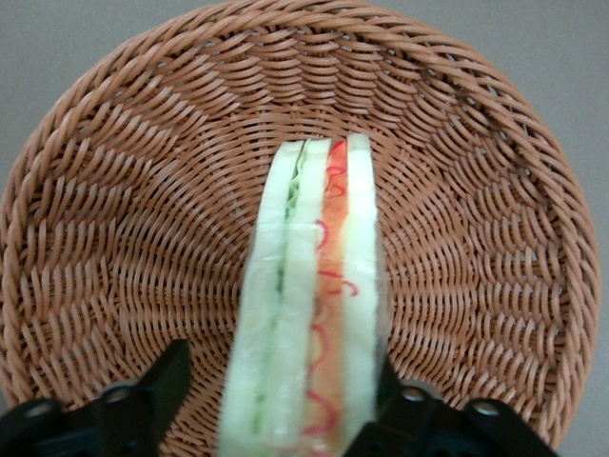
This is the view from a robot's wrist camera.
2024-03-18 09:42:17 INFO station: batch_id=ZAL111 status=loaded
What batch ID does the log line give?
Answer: ZAL111
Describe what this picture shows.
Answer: A wrapped sandwich is in front of a round woven basket on a grey surface, with the two black jaws of a gripper at the bottom edge.
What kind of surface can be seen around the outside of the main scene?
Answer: A plain grey surface
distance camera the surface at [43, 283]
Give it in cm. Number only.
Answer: 18.9
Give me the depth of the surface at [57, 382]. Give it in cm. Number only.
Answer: 19.3
